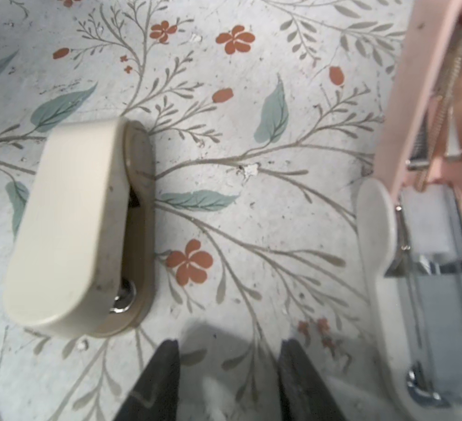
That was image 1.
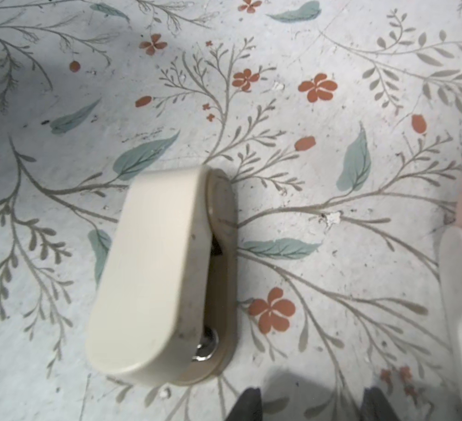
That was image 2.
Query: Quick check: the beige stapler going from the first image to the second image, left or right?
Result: Right
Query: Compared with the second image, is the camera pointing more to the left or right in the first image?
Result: Right
